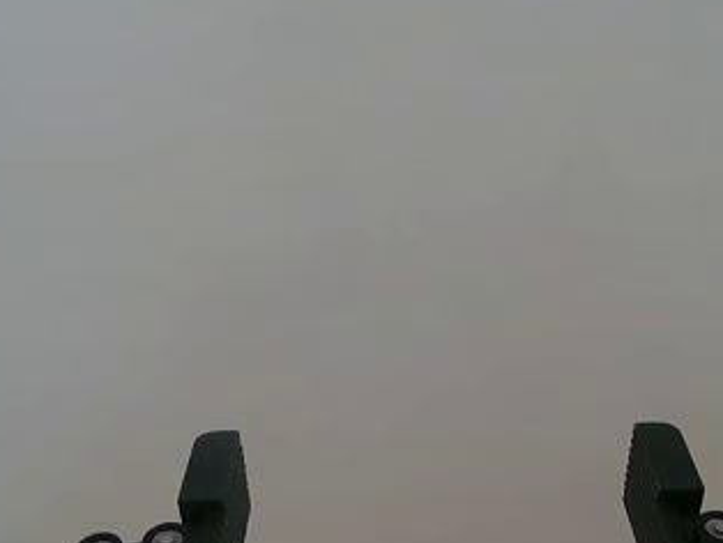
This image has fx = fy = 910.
Given the spot at pixel column 615, row 300 and the spot at pixel column 127, row 26, the farther one from the lens is the spot at pixel column 615, row 300.
The camera sees the white wall seen at column 413, row 129 at a depth of 16 inches.
The scene depth at the spot at pixel column 613, row 56 is 17 inches.
Looking through the camera, the spot at pixel column 521, row 166 is about 16 inches away.
Looking through the camera, the spot at pixel column 178, row 65 is about 15 inches away.
Relative to the camera, the spot at pixel column 404, row 523 sits at a depth of 16 inches.
The spot at pixel column 477, row 320 appears at a camera distance of 16 inches.
